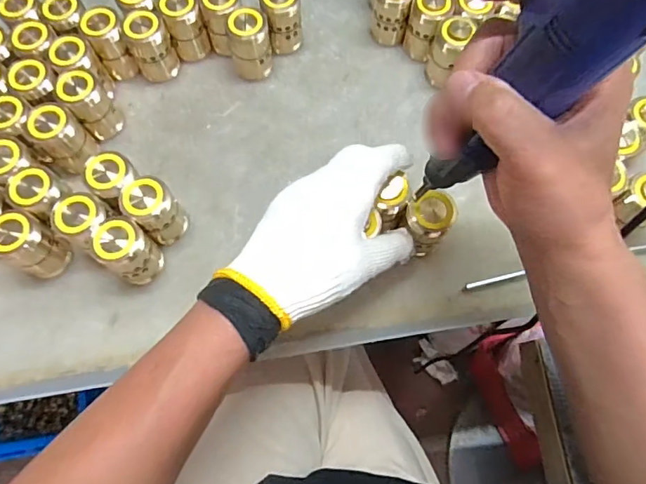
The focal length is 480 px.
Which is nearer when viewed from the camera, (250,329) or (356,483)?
(250,329)

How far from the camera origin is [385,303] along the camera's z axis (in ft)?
1.360

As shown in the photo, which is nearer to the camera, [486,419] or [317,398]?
[317,398]

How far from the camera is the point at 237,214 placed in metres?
0.437

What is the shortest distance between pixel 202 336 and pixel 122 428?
0.213ft

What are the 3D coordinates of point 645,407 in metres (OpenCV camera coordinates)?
(0.180, 0.092, 0.275)

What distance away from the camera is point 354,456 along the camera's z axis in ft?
1.645

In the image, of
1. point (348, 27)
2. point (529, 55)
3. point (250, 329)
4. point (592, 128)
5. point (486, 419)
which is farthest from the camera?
point (486, 419)

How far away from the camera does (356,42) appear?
19.80 inches

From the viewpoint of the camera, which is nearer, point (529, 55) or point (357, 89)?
point (529, 55)

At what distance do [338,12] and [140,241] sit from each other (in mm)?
329

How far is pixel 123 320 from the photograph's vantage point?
0.407m

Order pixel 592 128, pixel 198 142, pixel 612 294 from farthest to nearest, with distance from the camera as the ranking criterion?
pixel 198 142 → pixel 612 294 → pixel 592 128

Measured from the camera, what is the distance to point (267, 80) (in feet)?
1.580

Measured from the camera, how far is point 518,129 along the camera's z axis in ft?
0.681

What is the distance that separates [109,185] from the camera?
1.274ft

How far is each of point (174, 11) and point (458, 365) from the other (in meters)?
0.961

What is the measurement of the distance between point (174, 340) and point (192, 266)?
0.417 ft

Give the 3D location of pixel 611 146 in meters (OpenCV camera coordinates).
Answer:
(0.136, -0.045, 0.226)

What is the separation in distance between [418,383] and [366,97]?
814mm

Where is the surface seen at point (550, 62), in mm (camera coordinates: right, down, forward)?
(93, -74, 193)

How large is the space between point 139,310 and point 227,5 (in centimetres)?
29.1

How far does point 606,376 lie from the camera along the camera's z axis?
10.99 inches
